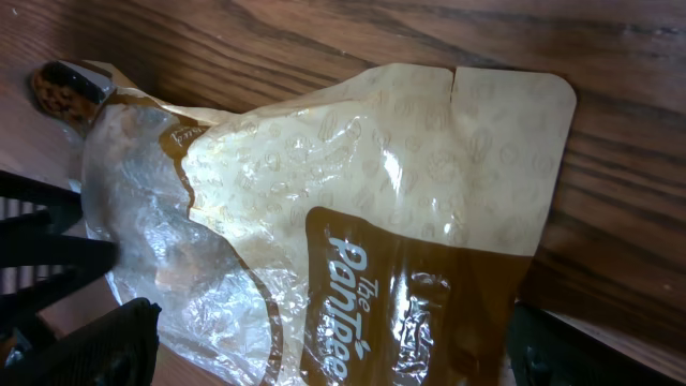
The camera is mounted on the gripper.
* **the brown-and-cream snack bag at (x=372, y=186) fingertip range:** 3.8 cm
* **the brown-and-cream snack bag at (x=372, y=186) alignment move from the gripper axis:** right by 0.9 cm and up by 3.2 cm
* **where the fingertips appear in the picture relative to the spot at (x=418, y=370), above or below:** above
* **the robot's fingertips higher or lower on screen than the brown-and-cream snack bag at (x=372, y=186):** lower
